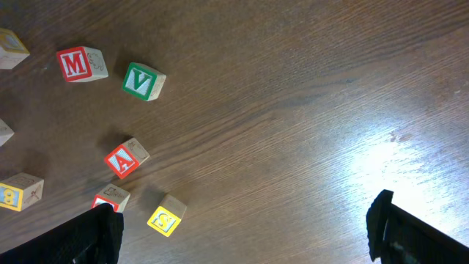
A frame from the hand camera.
Q1. From the camera's view, is it false that the block at x=143, y=81 is to the right of the gripper?
A1. Yes.

Q2. To protect a centred gripper from the cube at x=22, y=187, on which side should a bumper pad go, left or right?
A2. Left.

Q3. If the block at x=143, y=81 were turned to face away from the cube at x=22, y=187, which way would it face in the image, left or right?
A3. Right.

